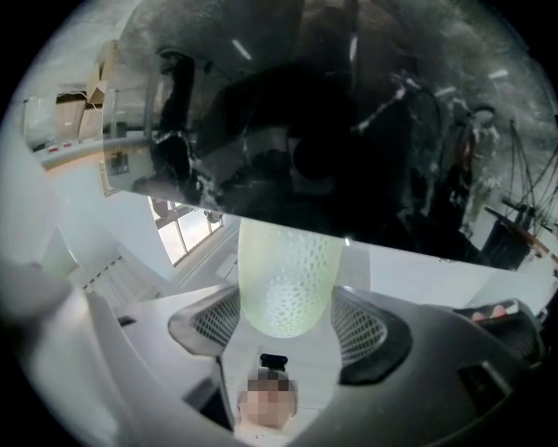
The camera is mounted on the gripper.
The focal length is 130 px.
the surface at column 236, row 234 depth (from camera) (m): 6.09
